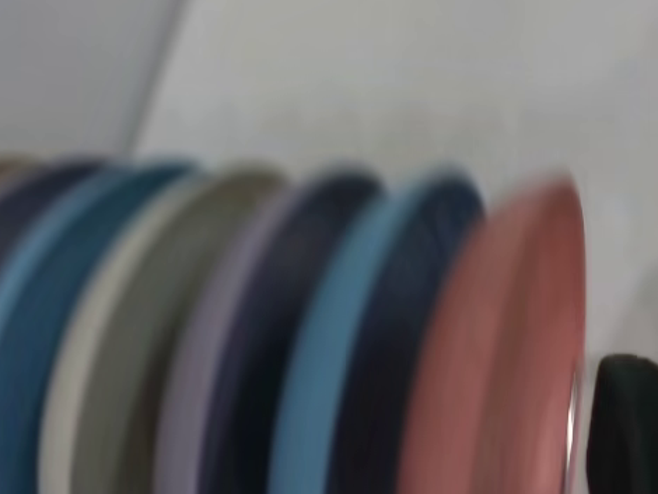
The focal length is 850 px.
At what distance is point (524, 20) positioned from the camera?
0.455 metres

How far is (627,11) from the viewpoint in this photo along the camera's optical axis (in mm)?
442

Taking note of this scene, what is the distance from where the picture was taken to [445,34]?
46.4 cm

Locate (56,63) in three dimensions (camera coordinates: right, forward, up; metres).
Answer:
(-0.154, 0.491, 0.104)

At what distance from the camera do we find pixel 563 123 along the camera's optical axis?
0.433m

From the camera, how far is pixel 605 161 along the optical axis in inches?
16.59

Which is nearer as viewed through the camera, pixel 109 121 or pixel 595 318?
pixel 595 318

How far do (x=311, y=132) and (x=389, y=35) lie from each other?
0.070m

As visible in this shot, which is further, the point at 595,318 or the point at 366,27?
the point at 366,27

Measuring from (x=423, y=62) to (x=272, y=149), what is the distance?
95 mm

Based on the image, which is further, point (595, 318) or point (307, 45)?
point (307, 45)

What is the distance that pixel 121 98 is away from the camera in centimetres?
50.7

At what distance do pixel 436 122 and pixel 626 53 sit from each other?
102 millimetres

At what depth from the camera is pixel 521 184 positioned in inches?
16.89

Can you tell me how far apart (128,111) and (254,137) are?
0.082 m

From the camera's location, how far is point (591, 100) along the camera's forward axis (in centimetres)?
43.3

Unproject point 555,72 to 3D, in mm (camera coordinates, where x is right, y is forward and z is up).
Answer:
(118, 442, 91)

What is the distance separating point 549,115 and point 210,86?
19.1 cm

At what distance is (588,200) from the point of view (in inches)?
16.44

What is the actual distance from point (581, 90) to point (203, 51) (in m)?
0.216

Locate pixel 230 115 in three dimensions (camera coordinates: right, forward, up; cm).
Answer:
(-5.6, 48.5, 7.5)
